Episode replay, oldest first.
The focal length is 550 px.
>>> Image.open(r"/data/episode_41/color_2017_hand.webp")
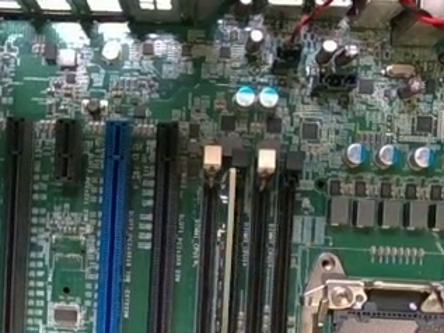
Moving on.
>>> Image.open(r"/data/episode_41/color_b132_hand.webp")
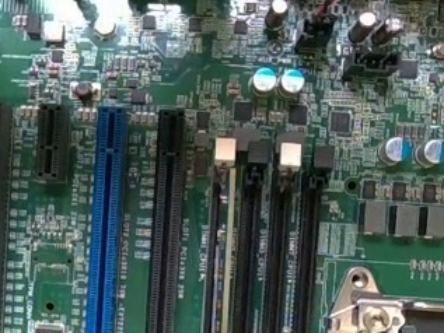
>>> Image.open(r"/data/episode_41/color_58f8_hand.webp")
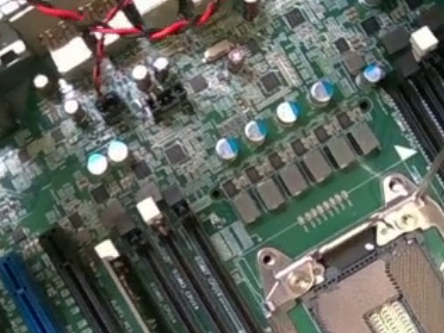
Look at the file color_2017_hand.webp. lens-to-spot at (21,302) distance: 216 mm.
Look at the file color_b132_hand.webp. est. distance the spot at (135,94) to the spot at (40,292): 78 mm.
